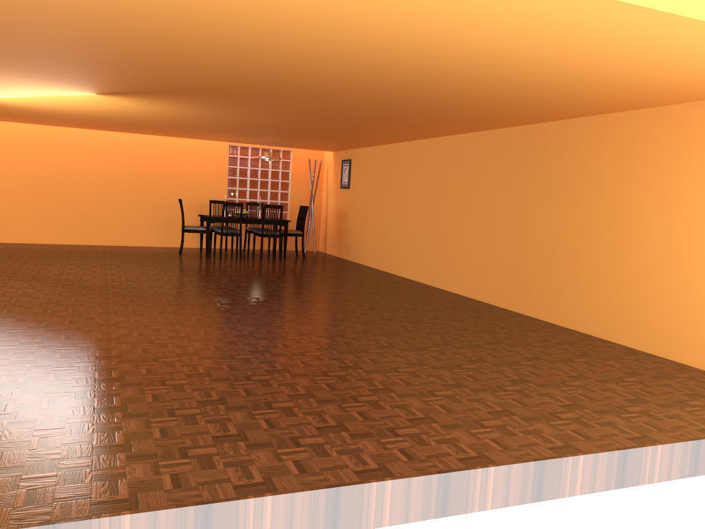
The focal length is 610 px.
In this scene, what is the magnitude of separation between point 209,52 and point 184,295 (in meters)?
2.59

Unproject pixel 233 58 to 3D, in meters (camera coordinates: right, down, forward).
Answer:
(-0.69, -1.20, 3.54)

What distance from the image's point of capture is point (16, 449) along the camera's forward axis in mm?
2143

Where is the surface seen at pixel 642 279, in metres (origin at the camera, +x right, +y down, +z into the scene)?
(2.07, 0.11, 4.35)

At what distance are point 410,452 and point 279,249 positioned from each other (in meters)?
6.72

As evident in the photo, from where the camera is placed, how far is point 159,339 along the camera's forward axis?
3.83m

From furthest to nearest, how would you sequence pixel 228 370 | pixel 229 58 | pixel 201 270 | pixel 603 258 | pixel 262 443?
1. pixel 201 270
2. pixel 603 258
3. pixel 229 58
4. pixel 228 370
5. pixel 262 443

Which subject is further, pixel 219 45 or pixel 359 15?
pixel 219 45

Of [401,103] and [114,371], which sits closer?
[114,371]

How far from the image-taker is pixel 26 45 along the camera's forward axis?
353 cm

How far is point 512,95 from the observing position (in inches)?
164

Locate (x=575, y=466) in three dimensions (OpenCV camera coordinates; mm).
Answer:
(874, 793, 2397)

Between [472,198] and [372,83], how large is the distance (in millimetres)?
2618

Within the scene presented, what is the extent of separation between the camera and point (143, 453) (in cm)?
217

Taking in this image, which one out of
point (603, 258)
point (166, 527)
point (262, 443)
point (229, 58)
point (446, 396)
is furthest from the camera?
point (603, 258)

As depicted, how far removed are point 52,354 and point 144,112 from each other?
374 cm

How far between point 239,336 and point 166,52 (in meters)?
1.80

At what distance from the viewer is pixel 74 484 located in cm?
192

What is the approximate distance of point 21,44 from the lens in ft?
11.6

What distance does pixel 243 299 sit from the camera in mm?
5448

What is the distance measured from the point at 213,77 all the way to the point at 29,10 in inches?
58.2

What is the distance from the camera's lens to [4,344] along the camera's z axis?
3.48m

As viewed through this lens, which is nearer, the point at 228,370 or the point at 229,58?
the point at 228,370
